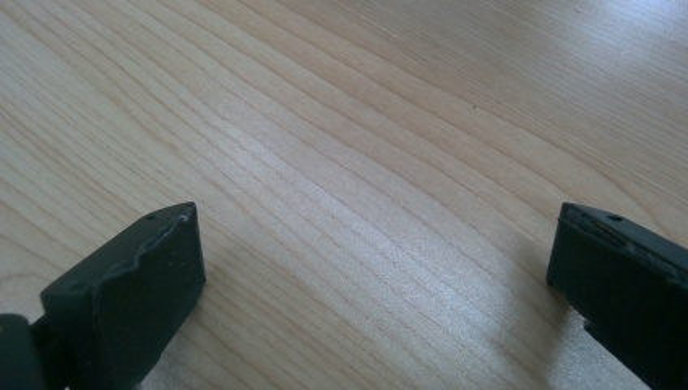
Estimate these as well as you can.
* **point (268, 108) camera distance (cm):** 12
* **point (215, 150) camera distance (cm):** 11
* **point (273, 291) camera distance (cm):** 10
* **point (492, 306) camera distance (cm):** 9
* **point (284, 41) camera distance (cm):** 14
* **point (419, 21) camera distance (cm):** 14
